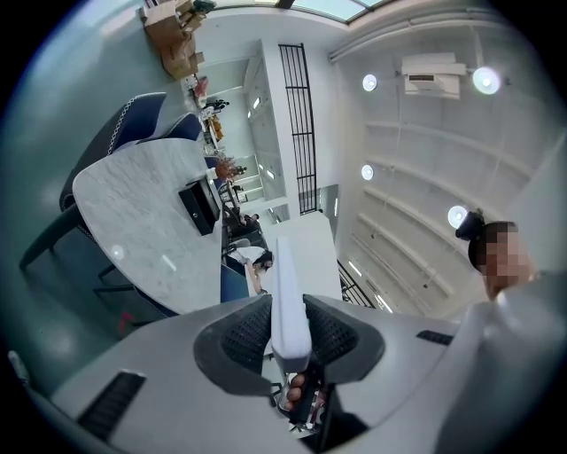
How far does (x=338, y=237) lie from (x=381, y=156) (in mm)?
4285

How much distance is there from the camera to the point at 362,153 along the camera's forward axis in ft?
14.53

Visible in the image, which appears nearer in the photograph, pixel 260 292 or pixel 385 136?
pixel 260 292

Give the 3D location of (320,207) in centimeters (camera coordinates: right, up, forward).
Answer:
(158.7, 92.6, 597.6)

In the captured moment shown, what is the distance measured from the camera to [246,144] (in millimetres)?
6242

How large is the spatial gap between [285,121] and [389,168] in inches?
149.18

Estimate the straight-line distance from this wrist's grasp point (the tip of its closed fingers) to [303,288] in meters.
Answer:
3.11

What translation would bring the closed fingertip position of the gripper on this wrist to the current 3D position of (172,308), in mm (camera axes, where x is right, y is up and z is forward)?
(-295, -150, 138)

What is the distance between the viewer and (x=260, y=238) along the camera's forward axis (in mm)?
3574

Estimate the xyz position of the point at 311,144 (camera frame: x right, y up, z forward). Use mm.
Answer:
(844, 2727, 3931)

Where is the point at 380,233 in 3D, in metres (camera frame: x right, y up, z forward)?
(4.067, -0.237, 5.041)

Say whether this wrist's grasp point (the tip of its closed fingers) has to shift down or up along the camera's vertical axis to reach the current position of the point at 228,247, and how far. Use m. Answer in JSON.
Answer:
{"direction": "down", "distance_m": 0.224}

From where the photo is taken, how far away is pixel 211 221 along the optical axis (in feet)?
2.21

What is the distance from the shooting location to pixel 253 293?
52.39 inches

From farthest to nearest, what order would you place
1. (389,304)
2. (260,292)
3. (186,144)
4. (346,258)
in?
1. (346,258)
2. (389,304)
3. (260,292)
4. (186,144)

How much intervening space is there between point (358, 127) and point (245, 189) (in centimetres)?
608.7

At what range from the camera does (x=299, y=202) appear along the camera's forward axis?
4.91 metres

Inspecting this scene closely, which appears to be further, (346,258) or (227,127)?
(346,258)

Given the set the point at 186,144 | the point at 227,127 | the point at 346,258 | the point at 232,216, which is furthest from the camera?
the point at 346,258

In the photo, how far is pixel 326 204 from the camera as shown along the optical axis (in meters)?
6.17

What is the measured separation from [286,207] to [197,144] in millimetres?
4293

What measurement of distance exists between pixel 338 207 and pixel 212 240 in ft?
18.99

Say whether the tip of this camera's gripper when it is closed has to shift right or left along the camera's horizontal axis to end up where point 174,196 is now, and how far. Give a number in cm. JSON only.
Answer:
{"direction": "left", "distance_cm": 43.8}

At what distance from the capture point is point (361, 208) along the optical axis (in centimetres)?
591.8

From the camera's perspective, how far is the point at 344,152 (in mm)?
4309

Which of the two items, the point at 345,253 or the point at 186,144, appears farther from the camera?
the point at 345,253

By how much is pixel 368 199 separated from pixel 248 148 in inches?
254.92
